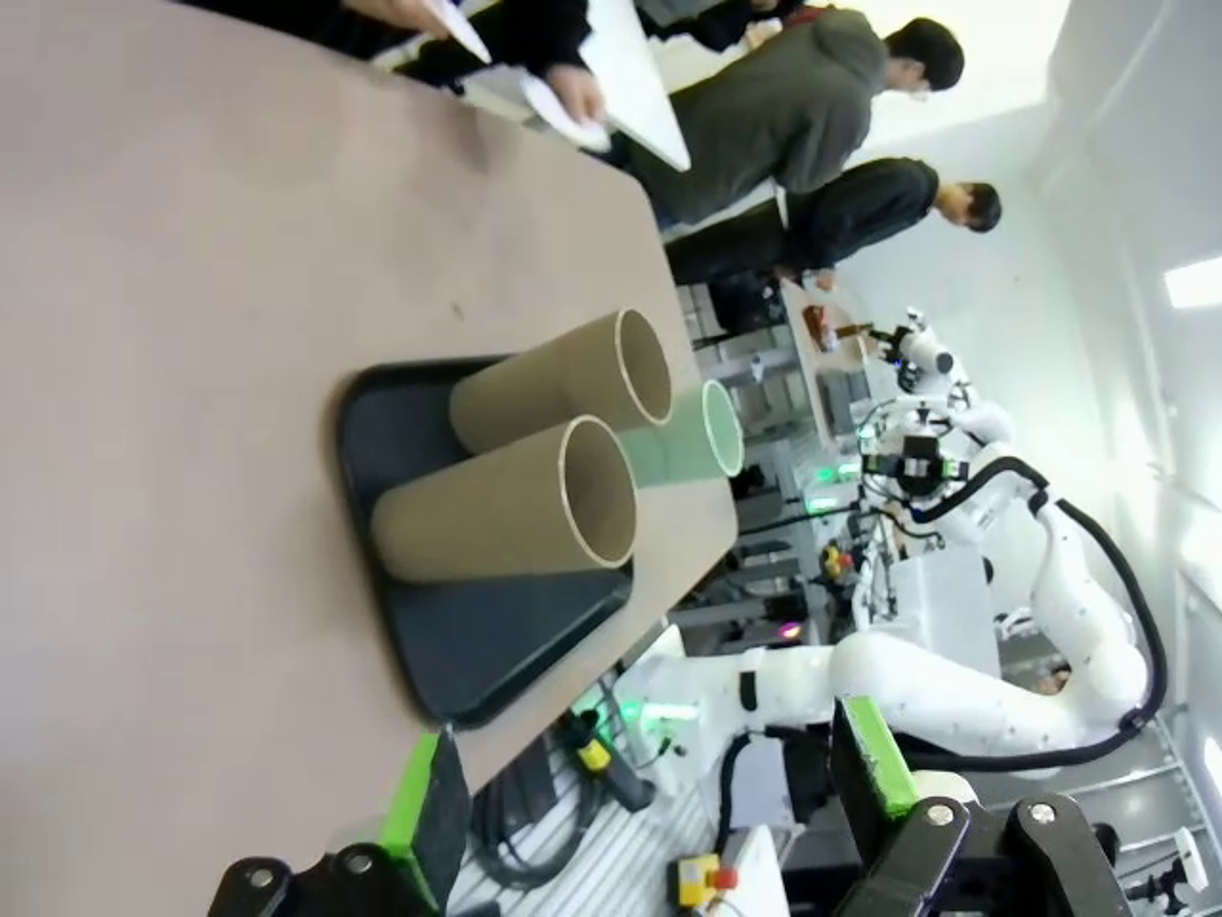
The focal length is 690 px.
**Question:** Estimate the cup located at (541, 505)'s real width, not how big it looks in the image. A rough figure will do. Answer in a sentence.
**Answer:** To fit around the cup located at (541, 505), the fingers should spread 7 centimetres.

